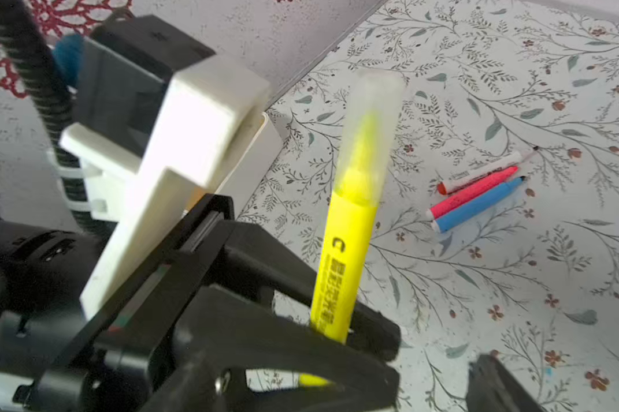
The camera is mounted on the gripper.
(1) Turning the image 90 degrees counterclockwise, in which half would the white pen at column 483, row 172 land, top or bottom?
Solution: top
(2) With a barrier placed midway between the white pen at column 483, row 172 and the yellow pen at column 344, row 251, which side of it in the image, right or left, would the arm reach to grab the white pen at column 483, row 172?
Solution: right
(3) If a torch held at the camera lights two identical objects, which ends up lit more weakly, the white pen at column 483, row 172 or the yellow pen at column 344, row 251?
Solution: the white pen
